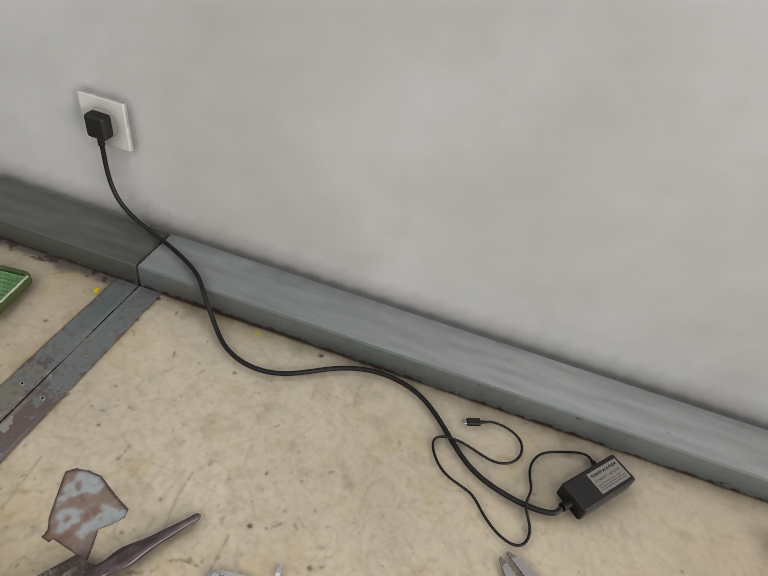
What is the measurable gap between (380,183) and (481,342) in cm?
31.2

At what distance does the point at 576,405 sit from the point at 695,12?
543mm

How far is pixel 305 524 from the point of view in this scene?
70.3 cm

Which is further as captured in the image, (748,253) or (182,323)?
(182,323)

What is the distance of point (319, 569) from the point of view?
66.6 cm

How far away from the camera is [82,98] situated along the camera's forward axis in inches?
34.67

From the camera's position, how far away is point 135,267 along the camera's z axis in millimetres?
937

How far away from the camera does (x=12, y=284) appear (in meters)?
0.899

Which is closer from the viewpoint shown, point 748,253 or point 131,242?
point 748,253

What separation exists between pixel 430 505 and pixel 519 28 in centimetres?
60.8

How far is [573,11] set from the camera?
0.617 metres

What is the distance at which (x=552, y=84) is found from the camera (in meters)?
0.670

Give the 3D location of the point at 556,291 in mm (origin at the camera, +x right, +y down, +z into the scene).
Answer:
(264, 5, 852)

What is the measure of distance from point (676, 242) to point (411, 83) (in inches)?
16.19

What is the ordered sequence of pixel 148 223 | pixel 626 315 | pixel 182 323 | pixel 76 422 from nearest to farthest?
pixel 76 422
pixel 626 315
pixel 182 323
pixel 148 223

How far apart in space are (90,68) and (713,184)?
895 mm

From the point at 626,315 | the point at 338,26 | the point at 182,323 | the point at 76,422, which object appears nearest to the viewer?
the point at 338,26

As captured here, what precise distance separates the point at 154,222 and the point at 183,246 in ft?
0.286

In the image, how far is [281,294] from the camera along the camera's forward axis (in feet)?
3.066

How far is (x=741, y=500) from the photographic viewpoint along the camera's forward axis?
0.829 m

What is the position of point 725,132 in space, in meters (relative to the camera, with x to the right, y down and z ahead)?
(0.396, -0.180, 0.647)

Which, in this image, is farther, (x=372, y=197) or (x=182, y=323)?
(x=182, y=323)

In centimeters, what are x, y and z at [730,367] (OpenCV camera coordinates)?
(52.5, 12.0, 84.4)
